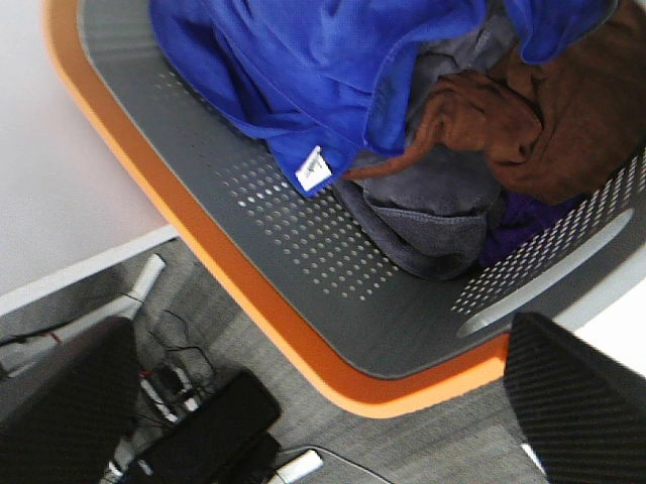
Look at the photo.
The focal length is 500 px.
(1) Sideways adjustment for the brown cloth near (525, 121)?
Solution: Roughly 0.140 m to the right.
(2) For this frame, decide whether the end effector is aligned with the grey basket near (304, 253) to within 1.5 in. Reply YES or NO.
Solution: NO
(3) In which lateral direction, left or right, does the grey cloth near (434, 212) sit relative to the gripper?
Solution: Pretty sure it's right.
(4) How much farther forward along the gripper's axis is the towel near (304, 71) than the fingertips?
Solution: The towel near (304, 71) is 0.293 m ahead.
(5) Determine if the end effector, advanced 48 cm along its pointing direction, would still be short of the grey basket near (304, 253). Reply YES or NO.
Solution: NO
